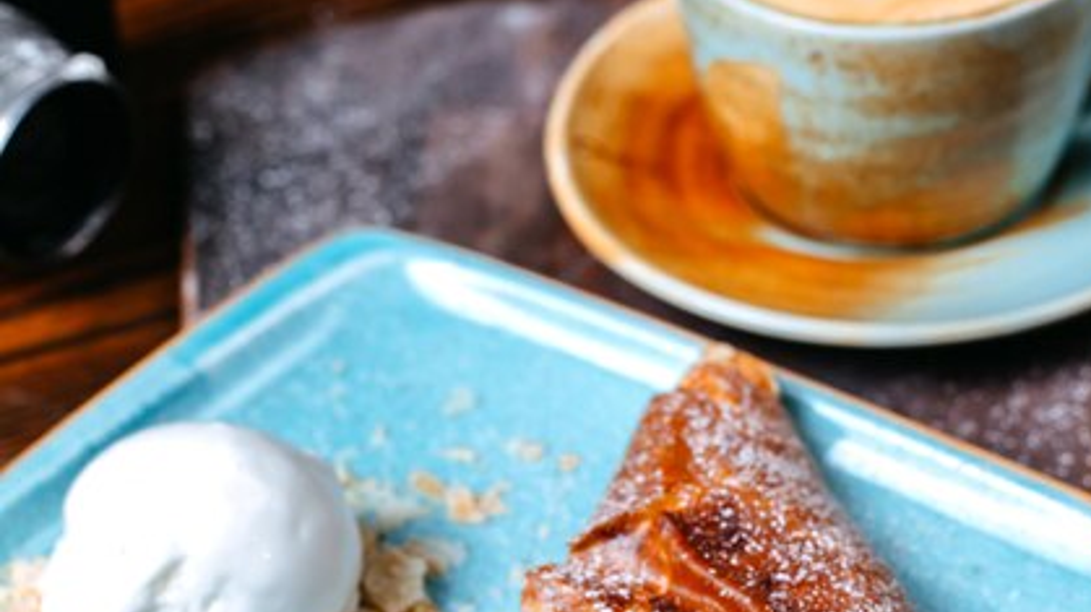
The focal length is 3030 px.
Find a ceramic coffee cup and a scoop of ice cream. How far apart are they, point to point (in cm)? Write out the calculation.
Ceramic coffee cup: at (915, 19), depth ≈ 63.0 cm
Scoop of ice cream: at (201, 553), depth ≈ 57.2 cm
Difference in the image plane ≈ 17.7 cm
Depth difference = 63.0 − 57.2 = 5.8 cm
Straight-line distance = √(difference in the image plane² + depth difference²) = √(17.7² + 5.8²) = 18.6 cm
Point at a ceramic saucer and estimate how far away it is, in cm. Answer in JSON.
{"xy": [842, 290], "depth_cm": 65.9}
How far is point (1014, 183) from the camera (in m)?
0.663
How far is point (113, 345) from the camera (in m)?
0.691
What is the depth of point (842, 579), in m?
0.561
